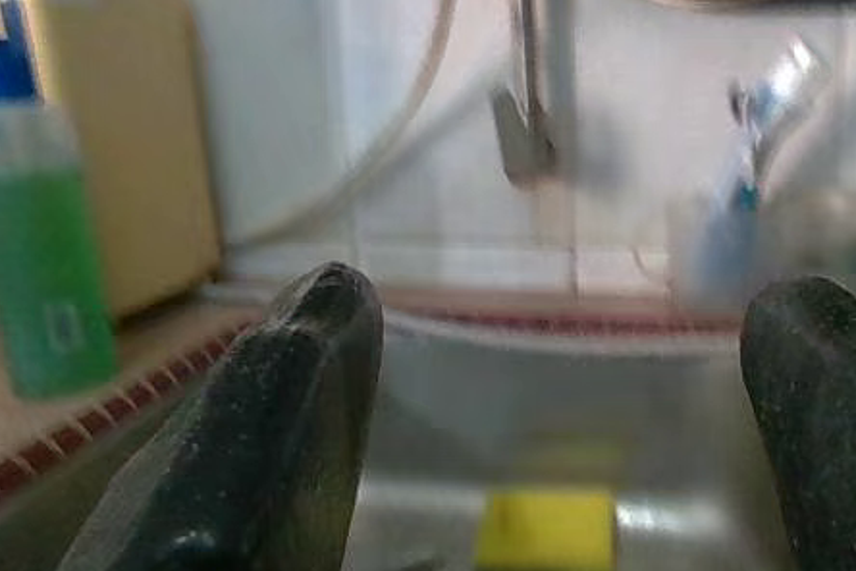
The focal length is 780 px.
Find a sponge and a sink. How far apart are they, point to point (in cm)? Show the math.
Sponge: pixel (542, 535), depth ≈ 54.0 cm
Sink: pixel (455, 554), depth ≈ 56.2 cm
Offset in the image plane ≈ 6.5 cm
Depth offset = 56.2 - 54.0 = 2.2 cm
Distance = √(offset in the image plane² + depth offset²) = √(6.5² + 2.2²) = 6.9 cm
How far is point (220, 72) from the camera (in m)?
0.662
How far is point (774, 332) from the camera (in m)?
0.095
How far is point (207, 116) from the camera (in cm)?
67.4
